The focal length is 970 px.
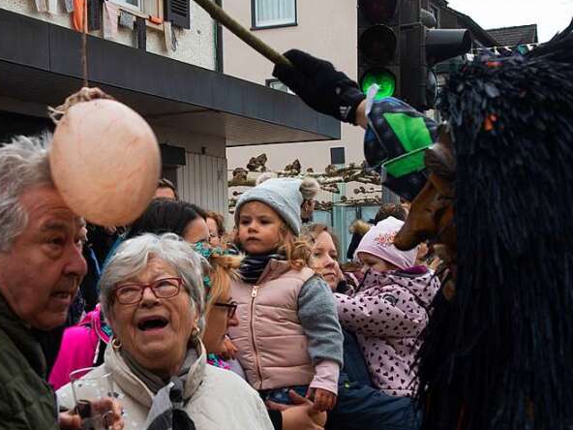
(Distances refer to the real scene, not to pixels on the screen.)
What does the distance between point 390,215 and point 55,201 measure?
4.57m

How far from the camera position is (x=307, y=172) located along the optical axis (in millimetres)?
12397

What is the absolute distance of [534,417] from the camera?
67.0 inches

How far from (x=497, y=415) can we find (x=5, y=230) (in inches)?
39.1

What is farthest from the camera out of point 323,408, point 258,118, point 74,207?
point 258,118

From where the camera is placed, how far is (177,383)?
8.28 ft

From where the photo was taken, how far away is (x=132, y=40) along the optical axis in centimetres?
1176

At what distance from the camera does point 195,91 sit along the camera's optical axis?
11.0 meters

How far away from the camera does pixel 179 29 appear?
501 inches

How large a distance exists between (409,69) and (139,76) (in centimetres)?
410

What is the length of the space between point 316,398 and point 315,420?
0.08 metres

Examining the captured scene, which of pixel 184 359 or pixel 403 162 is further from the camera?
pixel 184 359

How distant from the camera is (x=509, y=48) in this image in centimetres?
207

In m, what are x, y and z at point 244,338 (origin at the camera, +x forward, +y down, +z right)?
(3.66, 0.47, -0.16)

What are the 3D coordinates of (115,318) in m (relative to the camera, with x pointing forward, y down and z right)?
(2.63, 0.28, -0.47)

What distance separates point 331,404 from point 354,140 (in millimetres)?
21614

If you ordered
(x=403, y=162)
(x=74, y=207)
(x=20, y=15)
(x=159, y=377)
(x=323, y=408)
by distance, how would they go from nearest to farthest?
(x=74, y=207) < (x=403, y=162) < (x=159, y=377) < (x=323, y=408) < (x=20, y=15)

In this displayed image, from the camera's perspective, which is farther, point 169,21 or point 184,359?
point 169,21

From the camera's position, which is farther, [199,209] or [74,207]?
[199,209]

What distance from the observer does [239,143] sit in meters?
15.0

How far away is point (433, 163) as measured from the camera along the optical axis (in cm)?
195

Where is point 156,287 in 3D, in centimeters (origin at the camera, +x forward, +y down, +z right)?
(264, 20, -36)

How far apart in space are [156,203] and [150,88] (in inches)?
274
